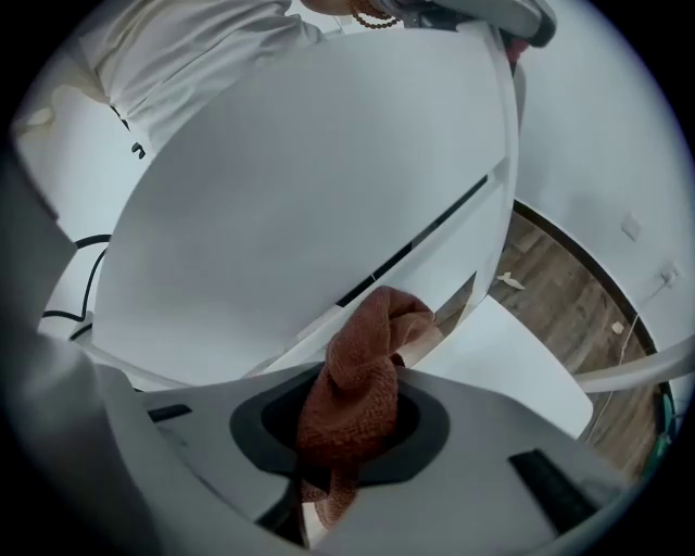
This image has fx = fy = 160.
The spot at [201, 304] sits 6 centimetres from the camera.
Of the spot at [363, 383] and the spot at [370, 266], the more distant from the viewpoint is the spot at [370, 266].
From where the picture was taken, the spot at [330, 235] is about 7 centimetres away.
